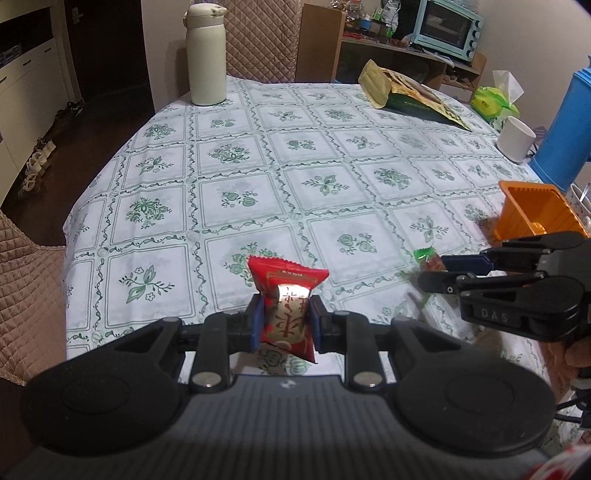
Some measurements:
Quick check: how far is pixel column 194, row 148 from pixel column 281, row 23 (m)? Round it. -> Roughly 0.86 metres in a straight line.
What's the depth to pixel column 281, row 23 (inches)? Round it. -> 33 inches, roughly.
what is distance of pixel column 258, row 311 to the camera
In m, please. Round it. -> Approximately 0.12 metres.
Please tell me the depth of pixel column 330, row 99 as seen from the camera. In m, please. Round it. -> Close to 0.48 metres.
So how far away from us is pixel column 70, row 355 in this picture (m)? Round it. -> About 0.16 metres from the camera.
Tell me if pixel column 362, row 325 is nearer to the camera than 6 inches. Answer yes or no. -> Yes.
